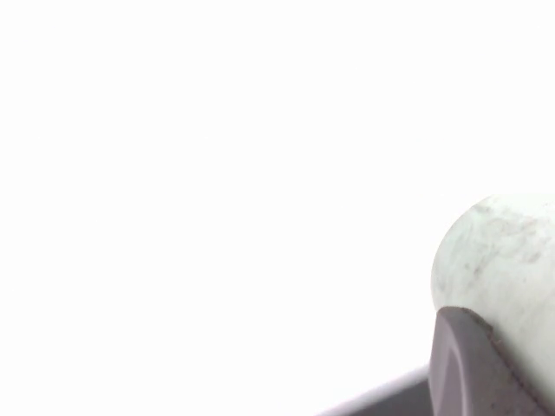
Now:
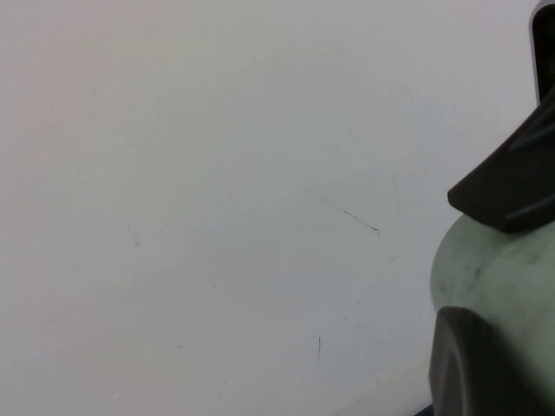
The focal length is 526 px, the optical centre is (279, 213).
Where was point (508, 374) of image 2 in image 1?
on the gripper
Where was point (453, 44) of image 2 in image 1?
out of view
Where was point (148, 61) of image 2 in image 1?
out of view
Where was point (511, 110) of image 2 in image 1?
out of view
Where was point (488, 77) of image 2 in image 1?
out of view
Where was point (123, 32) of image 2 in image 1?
out of view
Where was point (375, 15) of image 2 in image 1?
out of view
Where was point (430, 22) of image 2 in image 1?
out of view
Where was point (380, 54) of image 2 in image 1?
out of view
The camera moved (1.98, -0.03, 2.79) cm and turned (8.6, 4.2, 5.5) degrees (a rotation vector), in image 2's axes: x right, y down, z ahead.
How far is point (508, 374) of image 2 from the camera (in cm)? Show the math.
Same point in image 1: it moves with the camera, so can't triangulate
Depth by eye ≈ 8.5 cm
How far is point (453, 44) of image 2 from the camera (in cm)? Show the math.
Same point in image 1: out of view, so can't triangulate
Depth by eye ≈ 63.1 cm
